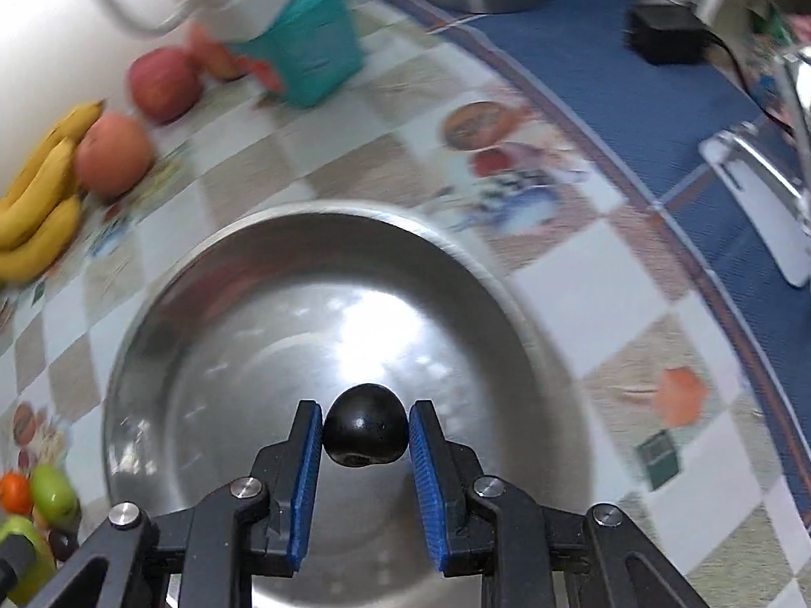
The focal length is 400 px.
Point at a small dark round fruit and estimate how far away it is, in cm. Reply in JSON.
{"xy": [366, 434], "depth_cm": 11.2}
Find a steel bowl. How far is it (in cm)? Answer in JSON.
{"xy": [507, 318], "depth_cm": 15.3}
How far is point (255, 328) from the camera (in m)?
0.21
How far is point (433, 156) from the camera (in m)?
0.22
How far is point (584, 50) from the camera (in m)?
0.22
